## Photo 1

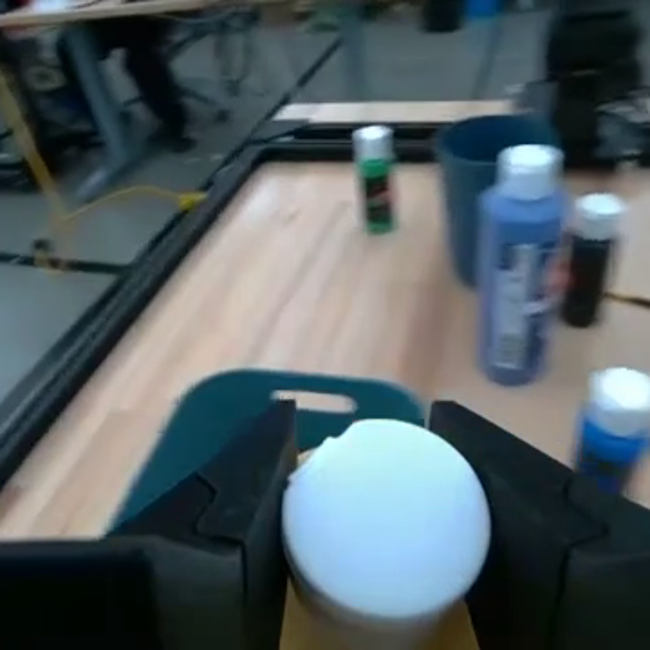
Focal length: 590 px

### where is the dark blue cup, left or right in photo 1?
Right

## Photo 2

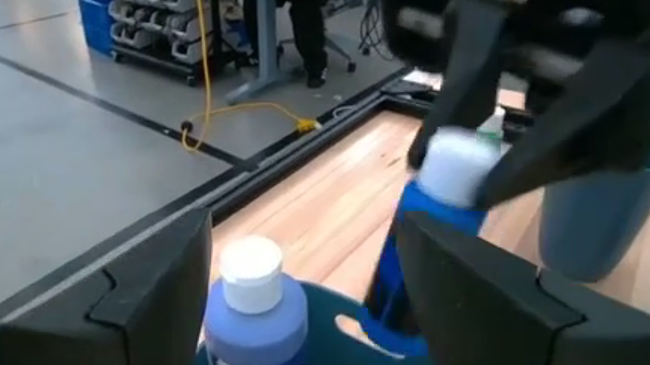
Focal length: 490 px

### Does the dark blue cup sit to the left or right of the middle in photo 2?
Right

